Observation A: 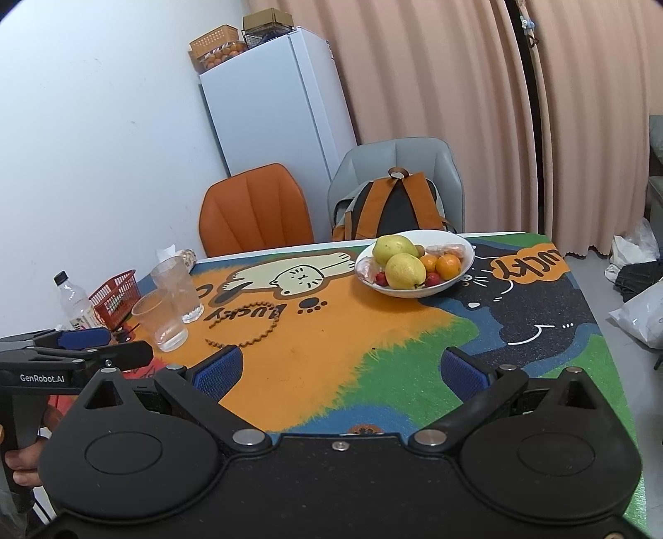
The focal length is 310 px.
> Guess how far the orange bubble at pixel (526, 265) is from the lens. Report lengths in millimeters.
Approx. 468 mm.
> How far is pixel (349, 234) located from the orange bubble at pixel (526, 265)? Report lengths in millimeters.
Approx. 556 mm.
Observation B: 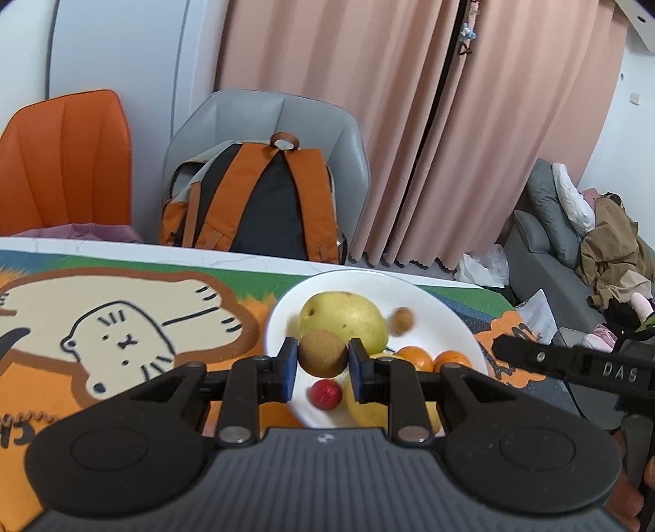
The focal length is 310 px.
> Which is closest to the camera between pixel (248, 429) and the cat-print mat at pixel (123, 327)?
Pixel (248, 429).
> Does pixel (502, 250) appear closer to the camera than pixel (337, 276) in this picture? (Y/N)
N.
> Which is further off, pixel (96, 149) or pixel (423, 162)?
Pixel (423, 162).
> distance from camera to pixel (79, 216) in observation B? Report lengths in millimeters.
Approx. 673 mm.
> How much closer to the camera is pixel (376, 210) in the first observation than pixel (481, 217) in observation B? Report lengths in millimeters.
756 mm.
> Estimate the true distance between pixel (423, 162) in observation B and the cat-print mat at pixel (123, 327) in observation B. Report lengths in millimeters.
Approx. 1457 mm.
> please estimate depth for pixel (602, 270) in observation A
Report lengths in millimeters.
Approx. 1359 mm.
